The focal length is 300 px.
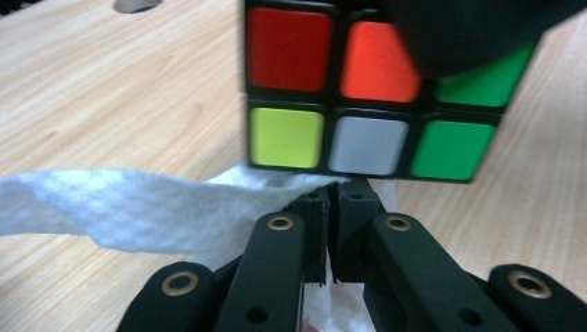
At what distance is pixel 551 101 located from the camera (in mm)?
193

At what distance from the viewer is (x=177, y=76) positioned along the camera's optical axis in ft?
0.729

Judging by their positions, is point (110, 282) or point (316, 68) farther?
point (110, 282)

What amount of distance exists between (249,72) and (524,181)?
0.157m

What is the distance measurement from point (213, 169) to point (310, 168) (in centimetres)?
9.4

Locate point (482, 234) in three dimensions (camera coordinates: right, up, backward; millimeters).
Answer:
(90, -33, -143)

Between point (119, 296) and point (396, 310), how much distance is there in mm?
125

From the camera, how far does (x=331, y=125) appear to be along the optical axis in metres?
0.097

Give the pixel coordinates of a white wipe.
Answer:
(130, 208)

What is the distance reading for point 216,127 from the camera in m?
0.190

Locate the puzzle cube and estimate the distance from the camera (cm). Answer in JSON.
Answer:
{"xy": [367, 104], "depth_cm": 9.3}

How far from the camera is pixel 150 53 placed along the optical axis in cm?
24.2

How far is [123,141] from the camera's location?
18.7cm

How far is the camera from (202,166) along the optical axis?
173 millimetres

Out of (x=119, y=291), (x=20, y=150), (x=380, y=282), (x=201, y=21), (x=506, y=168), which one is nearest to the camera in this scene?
(x=380, y=282)

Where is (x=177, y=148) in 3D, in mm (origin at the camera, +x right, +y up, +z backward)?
(-70, 11, -181)

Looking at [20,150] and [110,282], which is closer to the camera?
[110,282]

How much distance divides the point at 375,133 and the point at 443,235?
0.078 metres

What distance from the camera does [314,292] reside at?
9.6cm
